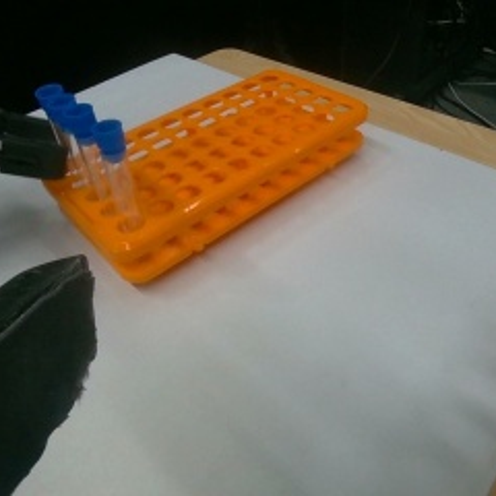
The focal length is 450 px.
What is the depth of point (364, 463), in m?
0.217
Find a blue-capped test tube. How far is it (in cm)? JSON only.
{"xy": [110, 129], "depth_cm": 24.3}
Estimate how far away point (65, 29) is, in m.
1.014
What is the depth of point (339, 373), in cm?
25.3
